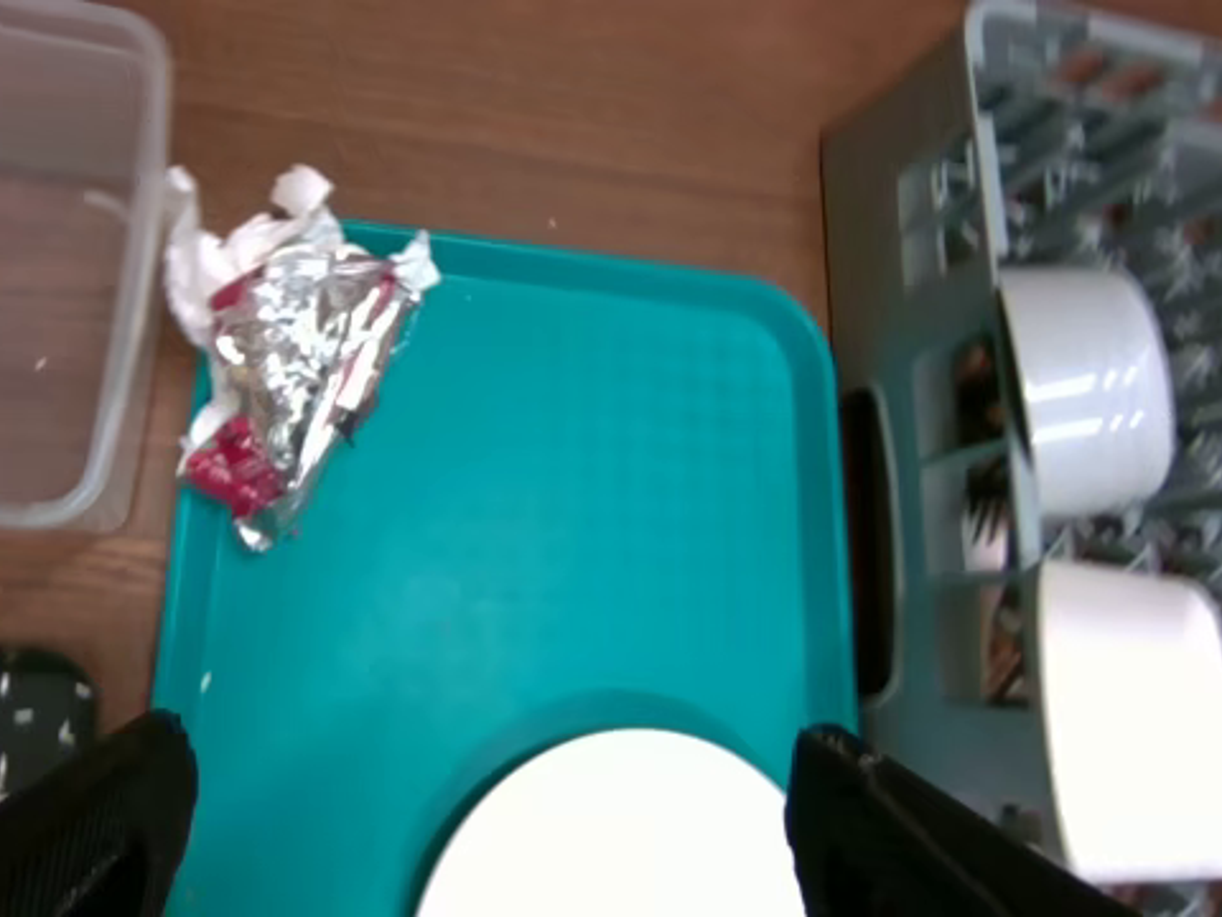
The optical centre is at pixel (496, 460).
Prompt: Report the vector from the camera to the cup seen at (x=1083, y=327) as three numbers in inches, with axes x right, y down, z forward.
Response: (8.9, -2.0, 12.4)

